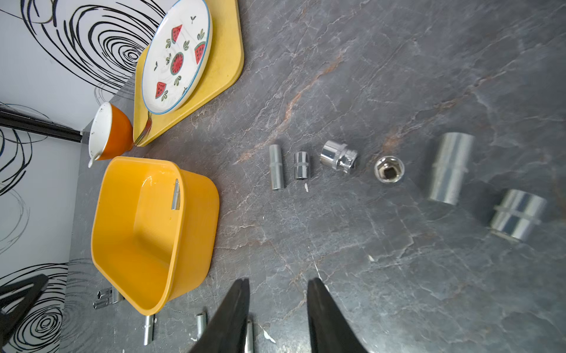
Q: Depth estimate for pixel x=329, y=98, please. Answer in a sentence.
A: The camera is separated from pixel x=329, y=98 by 20.7cm.
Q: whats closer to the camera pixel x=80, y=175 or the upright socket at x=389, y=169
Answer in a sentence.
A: Of pixel x=80, y=175 and the upright socket at x=389, y=169, the lower depth value goes to the upright socket at x=389, y=169.
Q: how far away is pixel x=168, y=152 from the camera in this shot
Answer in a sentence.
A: Pixel x=168, y=152 sits 36.4cm from the camera.
